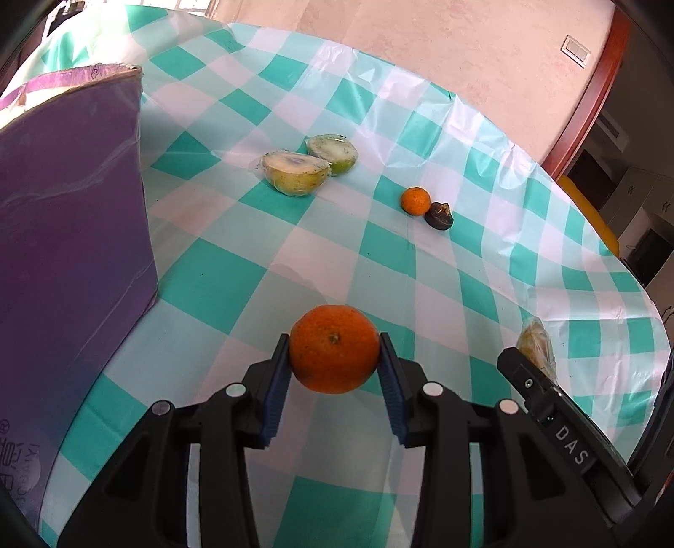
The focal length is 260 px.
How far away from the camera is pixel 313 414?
120 millimetres

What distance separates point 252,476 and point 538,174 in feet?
1.626

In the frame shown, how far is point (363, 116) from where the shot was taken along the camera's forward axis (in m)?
0.314

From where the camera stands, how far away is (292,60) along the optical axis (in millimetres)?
281

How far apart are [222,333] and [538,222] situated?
17.55 inches

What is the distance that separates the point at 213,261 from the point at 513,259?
38.7 cm

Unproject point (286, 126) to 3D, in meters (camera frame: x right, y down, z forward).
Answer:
(-0.064, -0.189, 0.284)

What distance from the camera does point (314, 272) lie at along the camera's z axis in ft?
0.612

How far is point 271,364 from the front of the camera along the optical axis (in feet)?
0.293

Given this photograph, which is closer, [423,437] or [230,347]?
[423,437]

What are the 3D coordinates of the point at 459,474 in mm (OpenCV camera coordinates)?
(28, 45, 42)

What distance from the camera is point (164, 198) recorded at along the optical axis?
17.7 centimetres

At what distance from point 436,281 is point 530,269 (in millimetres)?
222

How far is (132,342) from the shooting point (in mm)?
103

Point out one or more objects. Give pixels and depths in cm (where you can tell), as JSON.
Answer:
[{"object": "teal-and-white tablecloth", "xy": [464, 261], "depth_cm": 28.6}, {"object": "dark round fruit", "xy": [438, 215], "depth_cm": 30.3}, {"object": "purple cardboard box", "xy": [68, 219]}, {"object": "large orange", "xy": [335, 348], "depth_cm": 9.8}]

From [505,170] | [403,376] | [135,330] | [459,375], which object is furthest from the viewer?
[505,170]

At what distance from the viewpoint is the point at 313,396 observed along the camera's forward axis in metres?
0.127

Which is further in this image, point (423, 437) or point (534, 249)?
point (534, 249)
